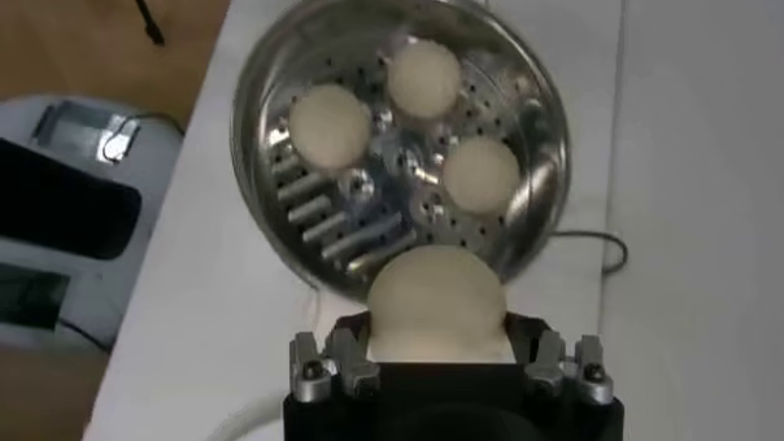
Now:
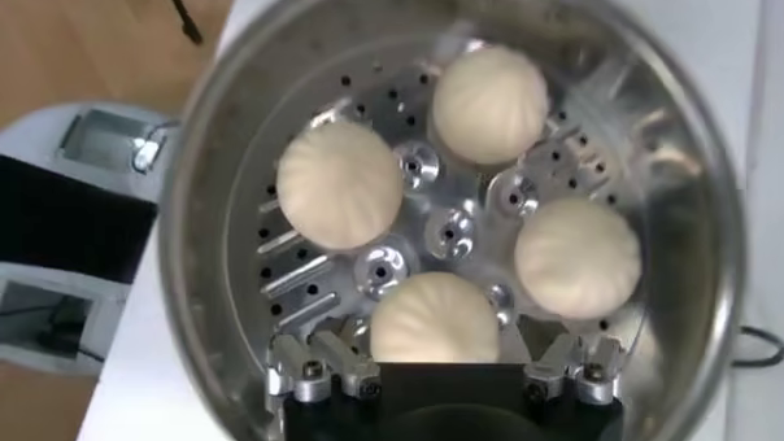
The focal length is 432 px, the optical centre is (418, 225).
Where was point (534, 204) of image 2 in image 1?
[455, 141]
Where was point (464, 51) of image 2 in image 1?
[406, 43]
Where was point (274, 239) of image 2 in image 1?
[286, 163]
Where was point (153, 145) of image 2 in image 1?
[123, 136]
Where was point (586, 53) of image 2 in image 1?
[482, 45]
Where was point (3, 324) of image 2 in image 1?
out of view
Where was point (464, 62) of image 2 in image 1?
[406, 51]
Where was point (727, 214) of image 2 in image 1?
[561, 138]
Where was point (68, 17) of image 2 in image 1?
[24, 14]
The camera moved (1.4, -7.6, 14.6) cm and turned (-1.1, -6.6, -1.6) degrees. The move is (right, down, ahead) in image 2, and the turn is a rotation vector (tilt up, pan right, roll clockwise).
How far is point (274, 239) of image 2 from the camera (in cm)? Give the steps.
Match in image 1: (286, 163)
Lens distortion: small
With the camera's turn undone = (286, 163) rotated by (1.1, 6.6, 1.6) degrees = (340, 153)
Disparity in y = 153 - 239 = -86 px
Pixels from centre = 153 - 225 = -72 px
Depth = (focal length * move down - pixels from centre * move ahead) / disparity = (432 * (-7.6) - (-72) * 14.6) / (-86) = (-3283.2 - (-1051.2)) / (-86) = -2232 / (-86) = 26.0 cm
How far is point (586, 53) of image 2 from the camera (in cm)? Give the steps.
Match in image 1: (482, 45)
Lens distortion: small
With the camera's turn undone = (482, 45) rotated by (1.1, 6.6, 1.6) degrees = (540, 33)
Disparity in x = 540 - 586 = -46 px
Pixels from centre = 540 - 418 = 122 px
Depth = (focal length * move right - pixels from centre * move ahead) / disparity = (432 * 1.4 - 122 * 14.6) / (-46) = (604.8 - 1781.2) / (-46) = -1176.4 / (-46) = 25.6 cm
